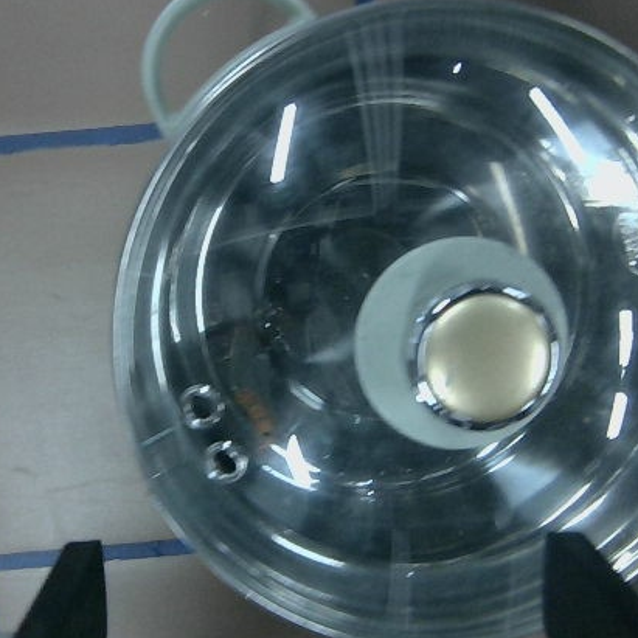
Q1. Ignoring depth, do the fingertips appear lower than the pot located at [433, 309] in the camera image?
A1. yes

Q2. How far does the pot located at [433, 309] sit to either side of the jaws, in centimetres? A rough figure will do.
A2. right 4

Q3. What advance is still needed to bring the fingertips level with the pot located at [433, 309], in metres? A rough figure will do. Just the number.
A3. 0.06

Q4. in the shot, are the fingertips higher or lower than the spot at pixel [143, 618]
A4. higher

